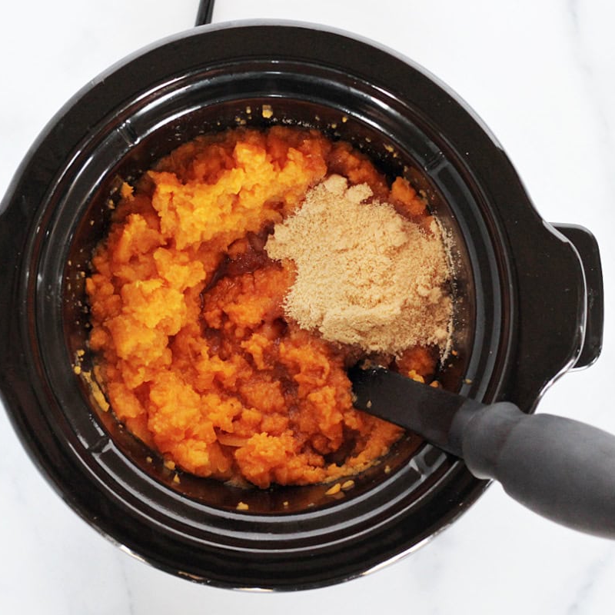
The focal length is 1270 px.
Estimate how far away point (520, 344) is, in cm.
62.6
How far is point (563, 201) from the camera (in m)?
0.78
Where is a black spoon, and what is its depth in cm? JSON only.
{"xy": [537, 458], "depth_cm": 52.0}
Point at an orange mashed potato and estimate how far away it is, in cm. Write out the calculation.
Location: (230, 314)
Edge pixels: (202, 137), (257, 486)
Span in the image = √((257 − 202)² + (486 − 137)²) = 353 px
True span ≈ 18.4 cm
Depth = focal length × true span ÷ span in the image = 1270 × 18.4 ÷ 353 = 66.2 cm
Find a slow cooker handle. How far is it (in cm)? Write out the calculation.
Location: (593, 291)
Edge pixels: (581, 227), (593, 364)
Span in the image = √((593 − 581)² + (364 − 227)²) = 138 px
True span ≈ 6.9 cm
Depth = focal length × true span ÷ span in the image = 1270 × 6.9 ÷ 138 = 63.5 cm
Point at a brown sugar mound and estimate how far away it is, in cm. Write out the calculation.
Location: (364, 271)
Edge pixels: (294, 214), (447, 343)
Span in the image = √((447 − 294)² + (343 − 214)²) = 200 px
True span ≈ 10.4 cm
Depth = focal length × true span ÷ span in the image = 1270 × 10.4 ÷ 200 = 66.0 cm
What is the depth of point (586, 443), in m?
0.51
